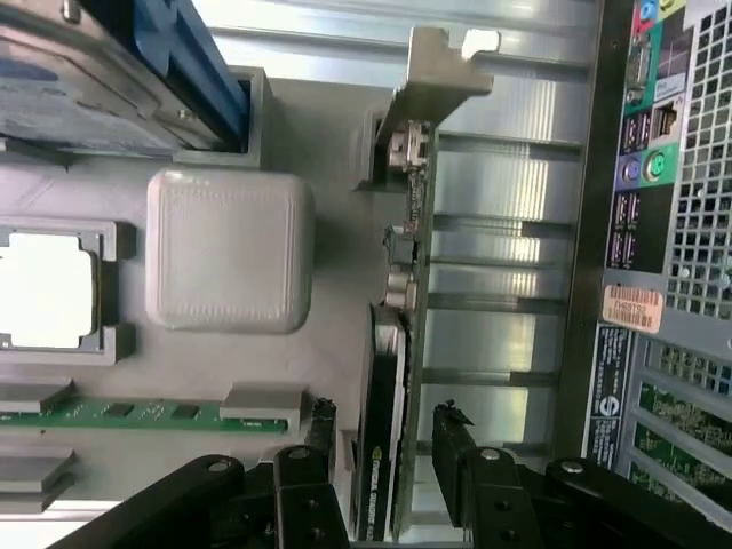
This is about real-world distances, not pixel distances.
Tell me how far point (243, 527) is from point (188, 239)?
0.060 metres

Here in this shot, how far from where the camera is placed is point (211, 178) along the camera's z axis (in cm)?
7.7

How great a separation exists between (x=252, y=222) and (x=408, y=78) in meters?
0.050

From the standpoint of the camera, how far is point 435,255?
229 millimetres

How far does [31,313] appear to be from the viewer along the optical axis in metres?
0.194

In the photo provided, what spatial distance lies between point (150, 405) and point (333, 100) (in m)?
0.168

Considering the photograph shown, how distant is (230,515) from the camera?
0.301 feet

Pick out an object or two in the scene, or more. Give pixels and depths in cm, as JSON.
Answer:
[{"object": "gpu", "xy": [404, 286], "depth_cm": 15.2}]

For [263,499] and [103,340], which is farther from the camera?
[103,340]

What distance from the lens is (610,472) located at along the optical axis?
96 millimetres

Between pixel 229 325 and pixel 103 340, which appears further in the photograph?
pixel 103 340

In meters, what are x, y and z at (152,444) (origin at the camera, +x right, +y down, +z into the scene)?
(-0.104, 0.081, 0.219)

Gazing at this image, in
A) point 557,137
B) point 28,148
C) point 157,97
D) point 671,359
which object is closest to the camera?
point 157,97

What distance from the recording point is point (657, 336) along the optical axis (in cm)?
18.3

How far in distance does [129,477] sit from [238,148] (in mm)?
169

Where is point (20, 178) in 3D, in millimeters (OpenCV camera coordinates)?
(-156, -46, 202)

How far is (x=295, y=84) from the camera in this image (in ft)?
0.691

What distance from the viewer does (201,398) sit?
22.0 centimetres
